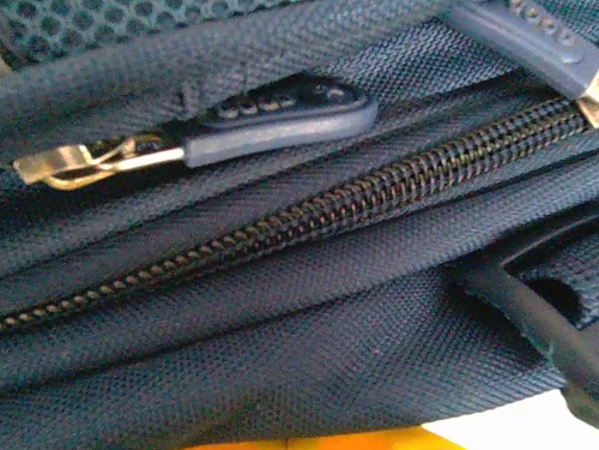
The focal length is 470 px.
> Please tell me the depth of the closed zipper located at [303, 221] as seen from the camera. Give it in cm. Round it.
7
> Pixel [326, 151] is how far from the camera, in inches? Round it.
3
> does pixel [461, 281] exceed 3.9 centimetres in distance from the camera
yep
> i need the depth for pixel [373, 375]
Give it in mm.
69
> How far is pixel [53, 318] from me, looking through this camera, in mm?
61
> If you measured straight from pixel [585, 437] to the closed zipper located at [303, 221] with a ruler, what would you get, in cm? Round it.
11
